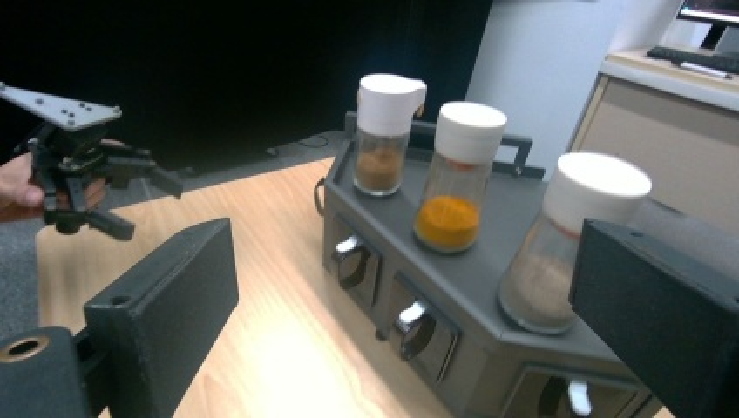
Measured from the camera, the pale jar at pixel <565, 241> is 10.1 in away.
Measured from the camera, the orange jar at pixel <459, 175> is 13.1 in away.
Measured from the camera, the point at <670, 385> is 2.8 in away.
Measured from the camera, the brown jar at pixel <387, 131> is 15.7 in away.
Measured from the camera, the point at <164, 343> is 2.6 in away.
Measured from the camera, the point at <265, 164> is 78.2 in away.
